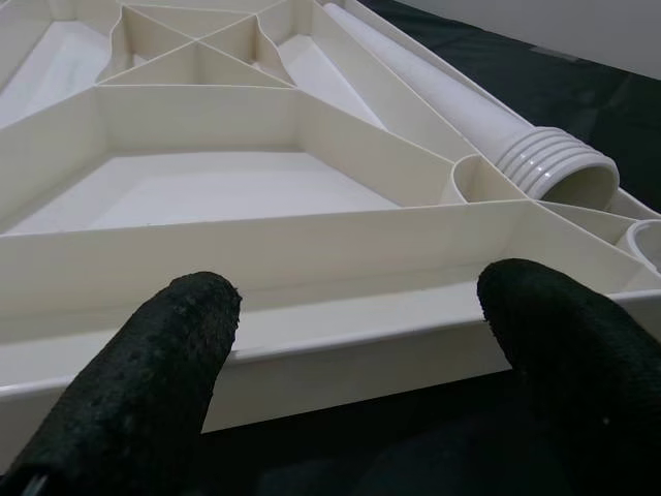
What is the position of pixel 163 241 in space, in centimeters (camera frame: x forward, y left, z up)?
(14.6, 5.9, 0.2)

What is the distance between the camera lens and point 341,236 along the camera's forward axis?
16.9 cm

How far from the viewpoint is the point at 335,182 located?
0.247 m

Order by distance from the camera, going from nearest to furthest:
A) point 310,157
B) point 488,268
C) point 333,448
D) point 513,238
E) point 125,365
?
point 125,365, point 488,268, point 333,448, point 513,238, point 310,157

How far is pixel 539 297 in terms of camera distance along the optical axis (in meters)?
0.080

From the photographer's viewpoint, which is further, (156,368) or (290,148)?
(290,148)

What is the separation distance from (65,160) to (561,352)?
0.738ft

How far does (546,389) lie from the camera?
0.245 feet

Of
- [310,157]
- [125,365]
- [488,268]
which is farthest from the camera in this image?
[310,157]

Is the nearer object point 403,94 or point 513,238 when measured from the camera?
point 513,238

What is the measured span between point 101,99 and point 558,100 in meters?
0.416

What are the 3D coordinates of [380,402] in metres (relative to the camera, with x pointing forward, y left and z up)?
(0.150, -0.017, -0.056)

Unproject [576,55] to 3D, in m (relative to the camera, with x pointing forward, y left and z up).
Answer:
(0.569, -0.332, 0.262)

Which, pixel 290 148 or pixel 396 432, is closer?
pixel 396 432

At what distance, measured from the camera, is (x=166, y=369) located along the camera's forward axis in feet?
0.211

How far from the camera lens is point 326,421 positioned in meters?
0.141

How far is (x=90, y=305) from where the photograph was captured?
0.506ft

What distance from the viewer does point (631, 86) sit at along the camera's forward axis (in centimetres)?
51.3

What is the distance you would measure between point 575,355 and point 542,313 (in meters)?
0.011

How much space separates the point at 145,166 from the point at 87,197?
4.0 centimetres

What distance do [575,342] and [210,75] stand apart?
0.299m

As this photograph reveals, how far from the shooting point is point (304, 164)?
0.851ft

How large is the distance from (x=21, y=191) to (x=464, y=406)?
0.205 m
